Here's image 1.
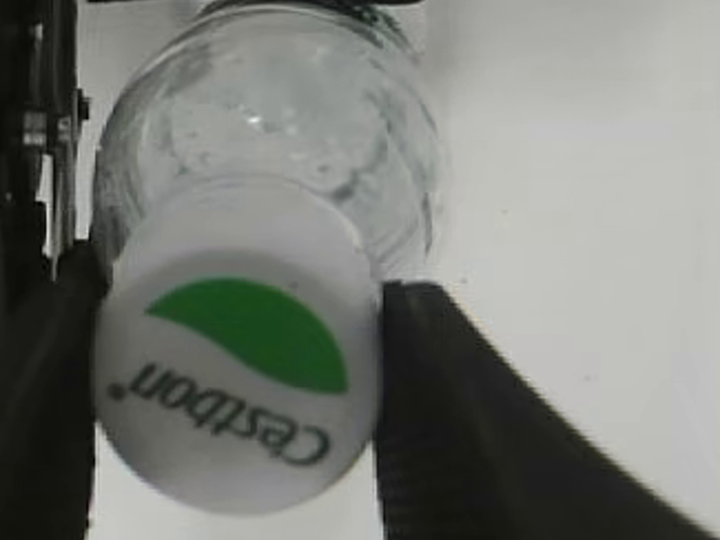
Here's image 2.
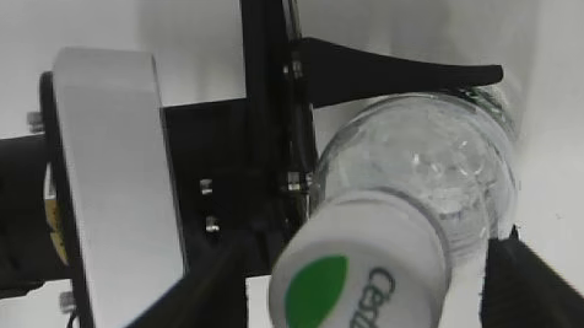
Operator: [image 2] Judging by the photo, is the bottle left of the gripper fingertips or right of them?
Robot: Right
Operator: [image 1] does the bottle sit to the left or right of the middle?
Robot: Left
